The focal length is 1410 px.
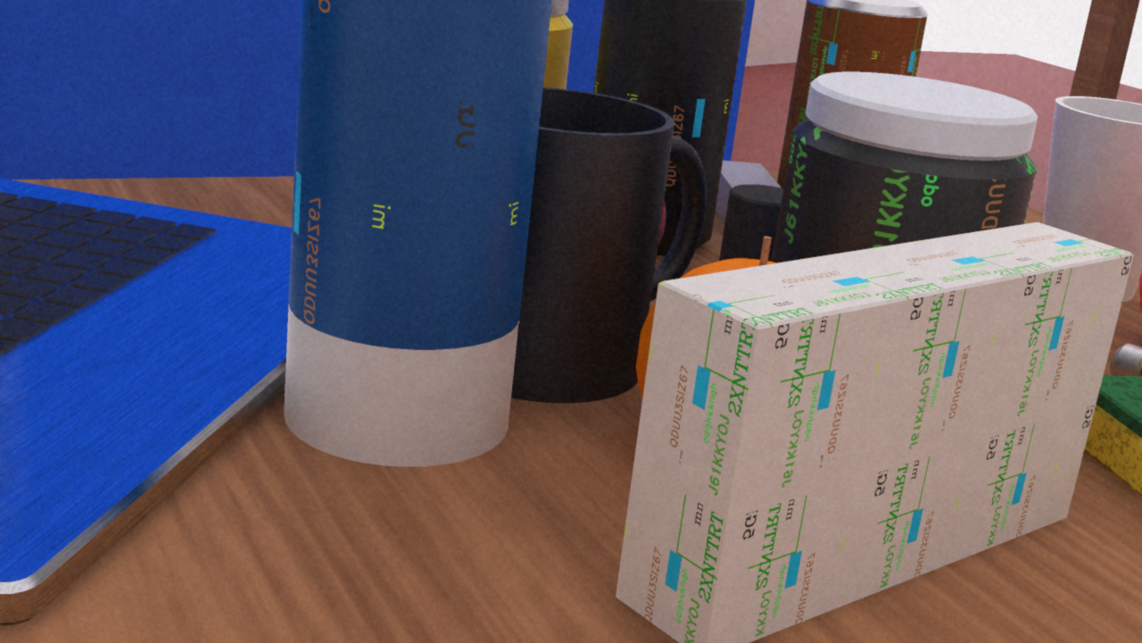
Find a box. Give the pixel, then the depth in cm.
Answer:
[859,421], 37.0 cm

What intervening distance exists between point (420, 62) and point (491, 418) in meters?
0.122

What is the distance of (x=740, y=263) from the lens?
0.464 meters

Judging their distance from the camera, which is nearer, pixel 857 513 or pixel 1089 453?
pixel 857 513

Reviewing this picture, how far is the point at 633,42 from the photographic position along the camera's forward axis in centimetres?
66.1

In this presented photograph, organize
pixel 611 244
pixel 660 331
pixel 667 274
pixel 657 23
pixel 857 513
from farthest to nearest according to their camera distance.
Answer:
pixel 657 23 > pixel 667 274 > pixel 611 244 > pixel 857 513 > pixel 660 331

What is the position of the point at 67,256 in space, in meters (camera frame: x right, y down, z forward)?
(-0.200, -0.026, 0.562)

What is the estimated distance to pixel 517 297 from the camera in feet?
1.504

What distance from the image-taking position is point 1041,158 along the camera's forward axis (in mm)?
4293

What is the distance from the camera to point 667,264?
570mm

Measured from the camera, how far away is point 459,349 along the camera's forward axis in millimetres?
441

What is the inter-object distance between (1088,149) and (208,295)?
41.9 cm

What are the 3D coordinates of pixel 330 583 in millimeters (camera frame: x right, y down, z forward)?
(-64, 70, 378)

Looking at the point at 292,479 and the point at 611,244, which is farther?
the point at 611,244

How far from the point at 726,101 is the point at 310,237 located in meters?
0.303

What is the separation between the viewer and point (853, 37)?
0.752 meters

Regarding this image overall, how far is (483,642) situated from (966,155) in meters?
0.242

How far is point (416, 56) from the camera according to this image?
40.4 cm
